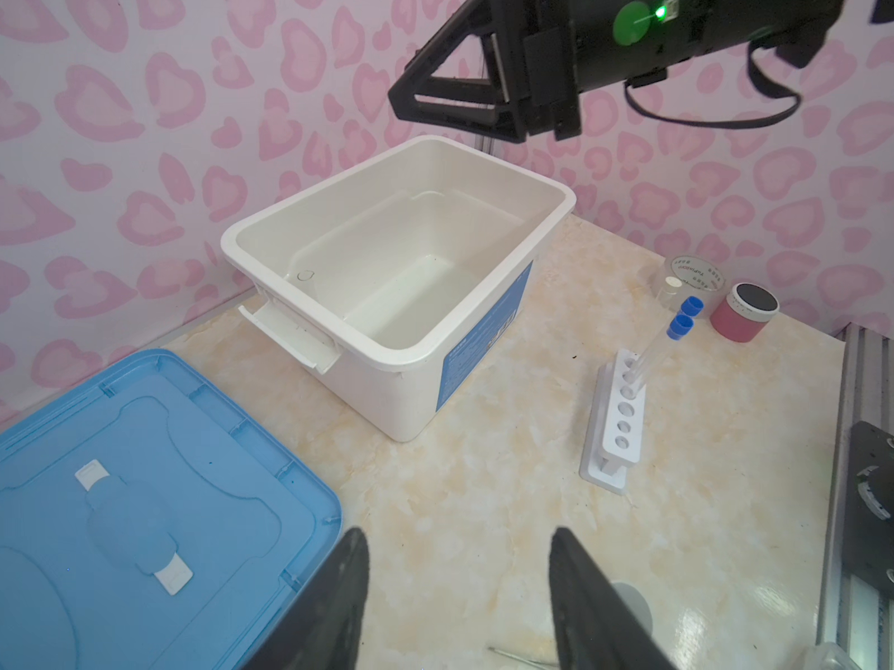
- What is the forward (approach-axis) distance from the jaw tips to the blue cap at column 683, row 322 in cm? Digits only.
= 23.6
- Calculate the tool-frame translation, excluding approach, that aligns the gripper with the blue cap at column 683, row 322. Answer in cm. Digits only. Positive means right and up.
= 20.6, -5.2
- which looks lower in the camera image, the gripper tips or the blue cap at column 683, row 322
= the gripper tips
